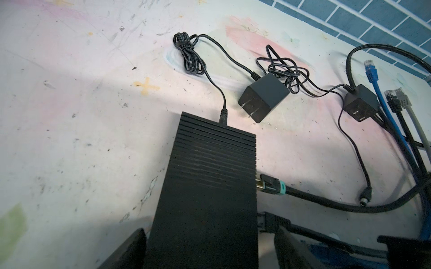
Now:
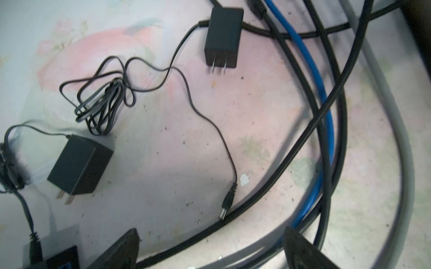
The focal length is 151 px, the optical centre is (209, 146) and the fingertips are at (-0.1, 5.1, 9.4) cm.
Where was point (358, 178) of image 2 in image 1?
out of view
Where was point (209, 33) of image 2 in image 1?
[356, 94]
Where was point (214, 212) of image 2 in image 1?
[351, 199]
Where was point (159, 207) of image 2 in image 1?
[309, 168]
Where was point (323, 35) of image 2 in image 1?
[411, 142]
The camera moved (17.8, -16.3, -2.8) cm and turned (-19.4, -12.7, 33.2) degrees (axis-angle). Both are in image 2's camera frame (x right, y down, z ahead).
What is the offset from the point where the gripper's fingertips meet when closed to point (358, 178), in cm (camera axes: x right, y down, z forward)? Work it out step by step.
Match in image 1: out of view, so can't triangulate
Estimated depth ≈ 14.3 cm
Right of the camera ≈ 14.2 cm
Down from the camera ≈ 2.8 cm
Offset = (right, down, depth) - fingertips = (14.2, 2.8, 14.3) - (-0.1, 5.1, 9.4) = (14.3, -2.3, 4.9) cm
Between the fingers? no
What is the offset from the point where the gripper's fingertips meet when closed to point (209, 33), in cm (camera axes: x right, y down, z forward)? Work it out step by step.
Match in image 1: (356, 94)
Lens distortion: small
Without the rotation = (356, 94) rotated by (19.4, 12.7, -33.2) degrees = (405, -166)
Disparity in y = -166 - 33 = -199 px
Pixels from centre = -166 - 146 = -312 px
Depth = (focal length * move down - pixels from centre * move ahead) / disparity = (151 * (-16.3) - (-312) * (-2.8)) / (-199) = (-2461.3 - 873.6) / (-199) = -3334.9 / (-199) = 16.8 cm
Right of the camera ≈ 0.0 cm
Down from the camera ≈ -11.9 cm
Offset = (right, down, depth) - fingertips = (0.0, -11.9, 16.8) - (-0.1, 5.1, 9.4) = (0.1, -17.0, 7.4) cm
Between the fingers? no
